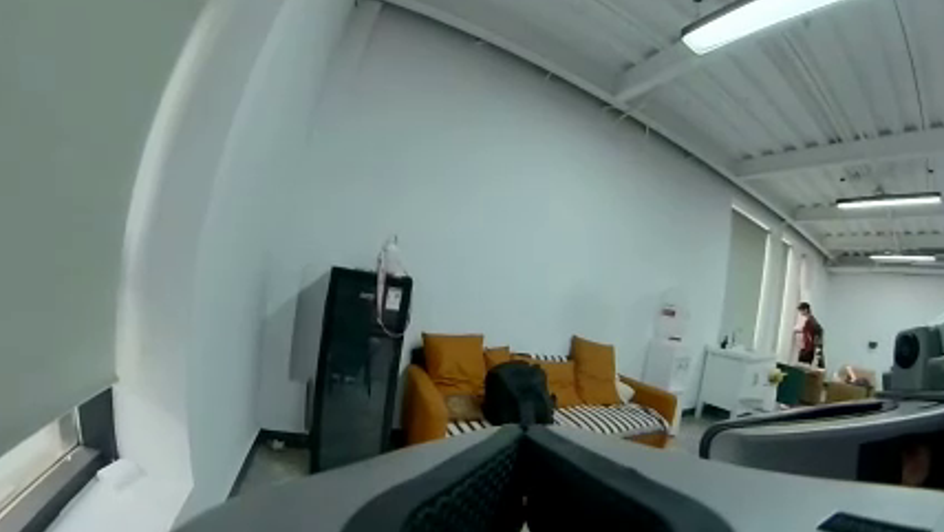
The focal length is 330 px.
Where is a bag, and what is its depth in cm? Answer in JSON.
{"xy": [517, 391], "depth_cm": 151.5}
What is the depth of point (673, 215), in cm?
286.0
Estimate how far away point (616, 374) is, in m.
2.338
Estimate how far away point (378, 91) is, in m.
1.712
